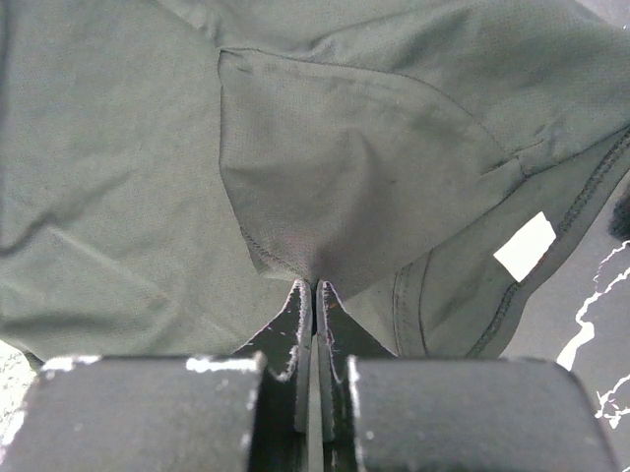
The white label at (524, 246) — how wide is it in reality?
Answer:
Looks like 1.9 centimetres.
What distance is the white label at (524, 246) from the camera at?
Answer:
Maybe 20.0 centimetres.
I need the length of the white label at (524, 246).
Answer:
Around 3.1 centimetres long.
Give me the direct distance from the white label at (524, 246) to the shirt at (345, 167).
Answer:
Roughly 10.2 centimetres.
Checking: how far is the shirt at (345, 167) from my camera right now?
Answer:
About 20.1 centimetres.
